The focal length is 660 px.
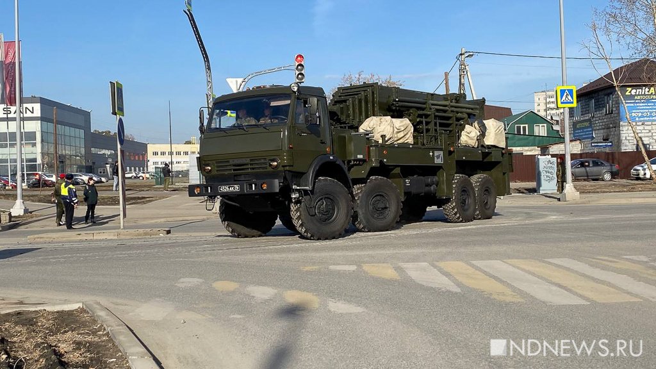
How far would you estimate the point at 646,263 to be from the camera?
374 inches

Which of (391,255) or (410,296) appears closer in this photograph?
(410,296)

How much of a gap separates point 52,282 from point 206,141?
4695mm

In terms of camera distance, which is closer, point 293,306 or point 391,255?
point 293,306

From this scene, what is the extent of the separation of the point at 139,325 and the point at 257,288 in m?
2.03

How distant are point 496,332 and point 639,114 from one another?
176ft

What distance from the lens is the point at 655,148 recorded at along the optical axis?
174ft

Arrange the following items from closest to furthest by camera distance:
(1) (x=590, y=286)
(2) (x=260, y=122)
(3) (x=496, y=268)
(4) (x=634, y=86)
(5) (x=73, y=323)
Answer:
1. (5) (x=73, y=323)
2. (1) (x=590, y=286)
3. (3) (x=496, y=268)
4. (2) (x=260, y=122)
5. (4) (x=634, y=86)

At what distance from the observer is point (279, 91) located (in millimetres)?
12805

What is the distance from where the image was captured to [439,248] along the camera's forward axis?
11.5 m

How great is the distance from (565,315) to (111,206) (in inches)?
1048

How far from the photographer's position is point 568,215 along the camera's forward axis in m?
18.7

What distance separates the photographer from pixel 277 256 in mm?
10977

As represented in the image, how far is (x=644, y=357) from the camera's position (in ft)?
16.5

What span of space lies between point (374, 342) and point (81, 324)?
9.41 feet

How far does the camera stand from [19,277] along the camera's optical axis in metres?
9.70

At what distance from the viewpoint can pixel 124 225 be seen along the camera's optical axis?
2105cm

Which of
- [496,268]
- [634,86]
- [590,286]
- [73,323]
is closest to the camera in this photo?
[73,323]

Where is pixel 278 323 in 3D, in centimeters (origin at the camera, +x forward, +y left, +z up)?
(633, 47, -134)

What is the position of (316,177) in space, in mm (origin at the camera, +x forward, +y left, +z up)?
(13211, 224, 135)

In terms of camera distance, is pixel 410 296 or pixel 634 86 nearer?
pixel 410 296

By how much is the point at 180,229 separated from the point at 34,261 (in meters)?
7.12

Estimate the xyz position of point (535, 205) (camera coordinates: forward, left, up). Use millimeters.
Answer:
(25297, -7962, -797)
